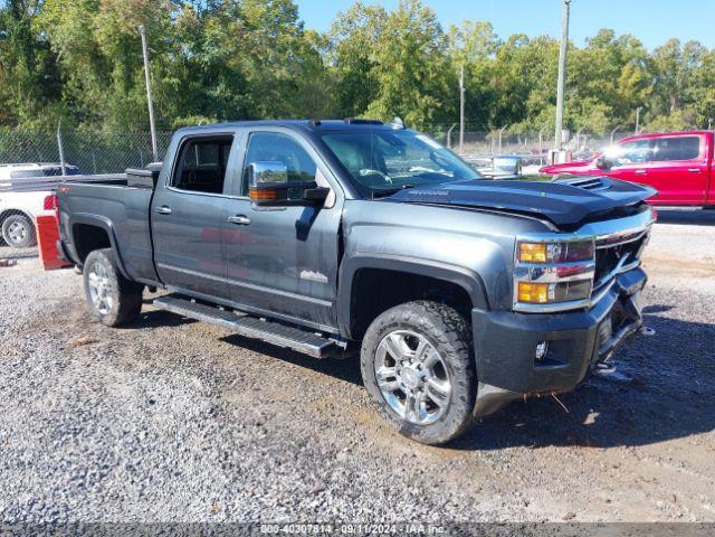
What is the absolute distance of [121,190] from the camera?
606 cm

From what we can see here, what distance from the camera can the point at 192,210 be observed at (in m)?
5.29

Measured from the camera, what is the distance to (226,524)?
319cm

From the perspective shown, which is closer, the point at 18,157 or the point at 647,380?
the point at 647,380

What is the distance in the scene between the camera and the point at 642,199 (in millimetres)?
4129

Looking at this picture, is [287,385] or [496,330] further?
[287,385]

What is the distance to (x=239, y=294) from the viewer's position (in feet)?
16.5

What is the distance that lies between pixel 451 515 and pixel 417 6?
178 ft

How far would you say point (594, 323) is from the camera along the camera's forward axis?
349 cm

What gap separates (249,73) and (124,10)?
22.9ft

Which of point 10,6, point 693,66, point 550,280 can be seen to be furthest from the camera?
point 693,66

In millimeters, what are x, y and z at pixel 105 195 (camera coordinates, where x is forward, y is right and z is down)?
(6238, -2374, -689)

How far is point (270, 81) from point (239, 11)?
480 centimetres

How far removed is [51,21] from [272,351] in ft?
119

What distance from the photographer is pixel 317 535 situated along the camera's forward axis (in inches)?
122

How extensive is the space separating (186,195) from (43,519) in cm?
285

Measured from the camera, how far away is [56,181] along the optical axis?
12742 mm

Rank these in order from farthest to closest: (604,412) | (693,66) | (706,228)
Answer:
(693,66)
(706,228)
(604,412)

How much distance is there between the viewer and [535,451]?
3.88m

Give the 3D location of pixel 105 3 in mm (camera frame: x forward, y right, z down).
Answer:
(32875, -12509, -13119)

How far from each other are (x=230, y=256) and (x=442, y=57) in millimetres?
53347

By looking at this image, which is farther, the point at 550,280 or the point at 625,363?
the point at 625,363

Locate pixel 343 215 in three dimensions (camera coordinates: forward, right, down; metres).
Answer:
(4.20, -0.09, -0.34)
